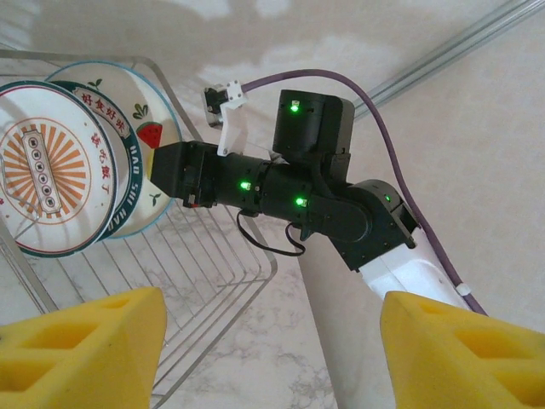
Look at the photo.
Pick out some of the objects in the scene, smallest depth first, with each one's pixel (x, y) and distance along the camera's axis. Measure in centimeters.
strawberry plate: [155, 123], 38.1 cm
metal wire dish rack: [208, 274], 58.7 cm

